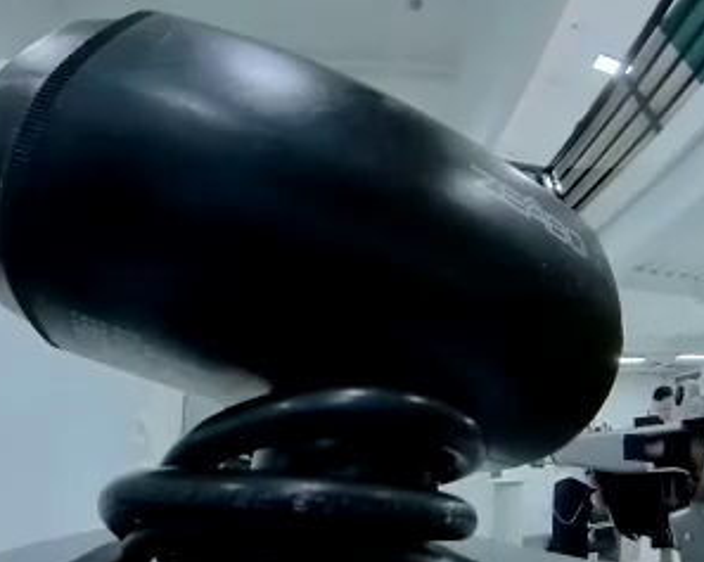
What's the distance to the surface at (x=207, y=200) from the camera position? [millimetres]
62 mm or so.

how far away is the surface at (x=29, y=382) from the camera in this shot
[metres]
The surface at (x=29, y=382) sits about 0.845 m away.

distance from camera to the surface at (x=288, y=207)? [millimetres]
Roughly 66 mm from the viewpoint.

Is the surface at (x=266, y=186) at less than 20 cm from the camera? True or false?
true

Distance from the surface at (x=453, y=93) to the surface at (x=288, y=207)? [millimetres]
I'd say 5231 mm.

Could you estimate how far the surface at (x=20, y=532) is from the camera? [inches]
The camera is 25.2 in from the surface at (x=20, y=532).

